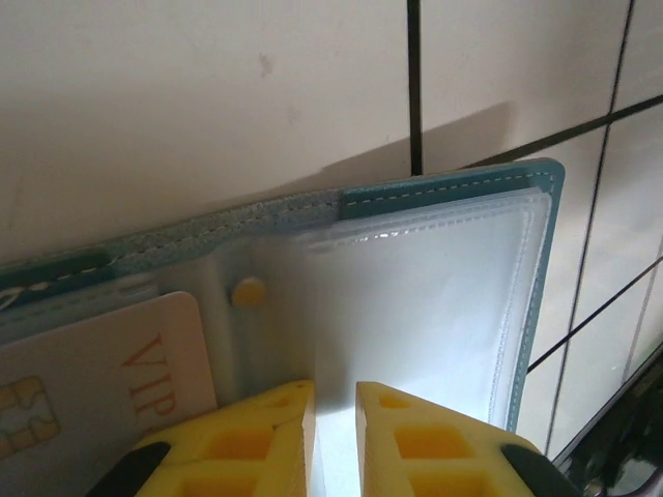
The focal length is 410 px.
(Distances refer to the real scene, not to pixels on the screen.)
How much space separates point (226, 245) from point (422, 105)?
0.055 meters

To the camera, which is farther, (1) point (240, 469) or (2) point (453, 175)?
(2) point (453, 175)

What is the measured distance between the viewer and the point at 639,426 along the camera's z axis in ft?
0.985

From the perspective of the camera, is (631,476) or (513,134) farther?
(631,476)

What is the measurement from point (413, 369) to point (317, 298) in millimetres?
39

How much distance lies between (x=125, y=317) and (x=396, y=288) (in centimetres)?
5.5

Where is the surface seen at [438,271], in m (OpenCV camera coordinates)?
(0.026, 0.005, 0.096)

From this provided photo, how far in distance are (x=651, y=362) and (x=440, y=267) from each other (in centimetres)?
32.5

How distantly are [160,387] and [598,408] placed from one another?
11.80 inches

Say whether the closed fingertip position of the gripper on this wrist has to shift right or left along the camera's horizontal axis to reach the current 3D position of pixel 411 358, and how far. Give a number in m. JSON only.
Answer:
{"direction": "right", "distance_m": 0.019}

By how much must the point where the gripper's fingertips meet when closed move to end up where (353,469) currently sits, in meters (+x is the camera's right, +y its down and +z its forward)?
(0.005, 0.024, 0.014)

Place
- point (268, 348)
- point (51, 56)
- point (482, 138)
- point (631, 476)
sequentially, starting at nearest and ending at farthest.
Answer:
point (51, 56)
point (268, 348)
point (482, 138)
point (631, 476)

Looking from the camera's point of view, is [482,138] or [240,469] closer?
[240,469]

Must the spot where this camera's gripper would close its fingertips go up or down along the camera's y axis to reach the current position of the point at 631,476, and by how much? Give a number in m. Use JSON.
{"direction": "down", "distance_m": 0.140}

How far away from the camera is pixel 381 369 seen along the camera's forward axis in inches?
3.90

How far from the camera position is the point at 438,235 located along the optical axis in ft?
0.301

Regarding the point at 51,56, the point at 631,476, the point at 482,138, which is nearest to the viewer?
the point at 51,56

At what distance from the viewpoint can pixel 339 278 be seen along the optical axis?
8.3cm

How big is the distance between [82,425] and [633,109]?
20.1cm

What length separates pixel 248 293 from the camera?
0.241 ft

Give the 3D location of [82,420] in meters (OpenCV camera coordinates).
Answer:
(-0.037, 0.025, 0.061)

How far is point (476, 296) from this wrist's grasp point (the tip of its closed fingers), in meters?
0.044

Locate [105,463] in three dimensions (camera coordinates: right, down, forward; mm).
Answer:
(-36, 34, 65)

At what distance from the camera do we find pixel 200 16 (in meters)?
0.061

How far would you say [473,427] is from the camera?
68 mm

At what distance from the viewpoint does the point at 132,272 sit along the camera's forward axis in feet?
0.203

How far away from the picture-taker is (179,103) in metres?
0.063
